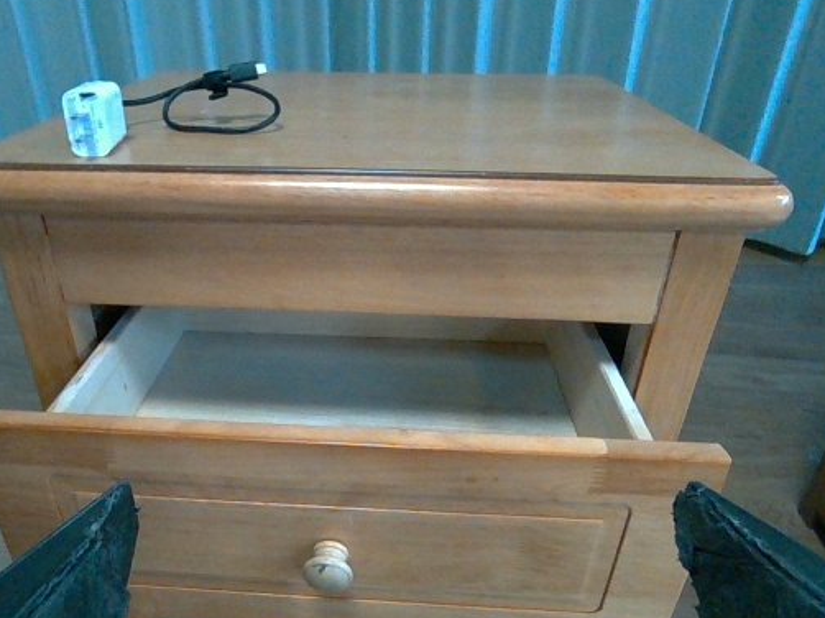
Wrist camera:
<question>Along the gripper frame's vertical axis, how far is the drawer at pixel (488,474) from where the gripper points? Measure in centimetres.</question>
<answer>Shift 13 cm down.</answer>
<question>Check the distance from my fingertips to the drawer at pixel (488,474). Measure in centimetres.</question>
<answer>Looks like 22 cm.</answer>
